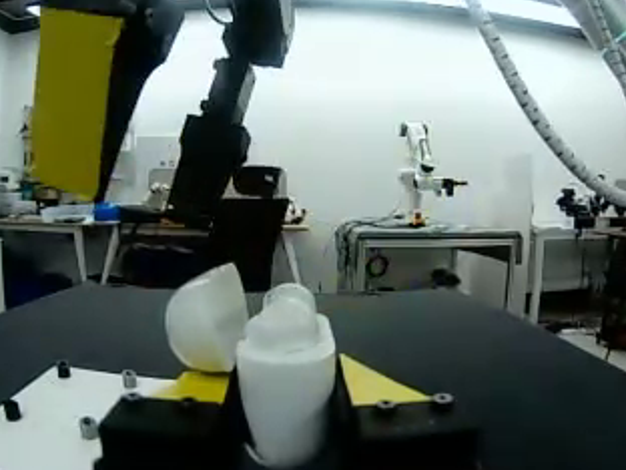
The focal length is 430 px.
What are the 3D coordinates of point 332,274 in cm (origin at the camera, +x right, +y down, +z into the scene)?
(13.9, 28.6, 307.9)

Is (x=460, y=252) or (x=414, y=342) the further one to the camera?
(x=460, y=252)

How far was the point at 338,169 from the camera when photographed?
3.076m

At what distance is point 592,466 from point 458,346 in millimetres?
245

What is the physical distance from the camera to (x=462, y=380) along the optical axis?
1.120 feet

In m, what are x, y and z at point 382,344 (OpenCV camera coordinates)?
(0.075, 0.119, 0.445)

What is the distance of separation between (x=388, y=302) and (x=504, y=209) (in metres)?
2.588

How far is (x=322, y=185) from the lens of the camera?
3075 millimetres

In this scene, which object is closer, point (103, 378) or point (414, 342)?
point (103, 378)

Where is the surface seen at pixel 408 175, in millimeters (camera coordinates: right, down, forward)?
(633, -386, 2737)

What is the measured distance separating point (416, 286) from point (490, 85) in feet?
5.653

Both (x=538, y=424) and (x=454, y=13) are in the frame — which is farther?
(x=454, y=13)

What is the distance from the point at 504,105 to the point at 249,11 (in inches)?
136.41

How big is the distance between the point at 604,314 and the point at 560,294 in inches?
31.70

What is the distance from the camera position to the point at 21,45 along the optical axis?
3.027 m

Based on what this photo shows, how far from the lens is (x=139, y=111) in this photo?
3.057 meters

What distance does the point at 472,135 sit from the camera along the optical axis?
3082 mm

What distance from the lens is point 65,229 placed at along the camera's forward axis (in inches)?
96.58

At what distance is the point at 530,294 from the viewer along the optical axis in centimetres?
285.8

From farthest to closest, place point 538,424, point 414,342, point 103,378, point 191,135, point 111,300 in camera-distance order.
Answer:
point 111,300, point 414,342, point 103,378, point 538,424, point 191,135

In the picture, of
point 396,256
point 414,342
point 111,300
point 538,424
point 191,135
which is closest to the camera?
point 191,135

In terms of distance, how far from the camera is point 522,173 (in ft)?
8.716

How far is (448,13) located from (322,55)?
1177mm
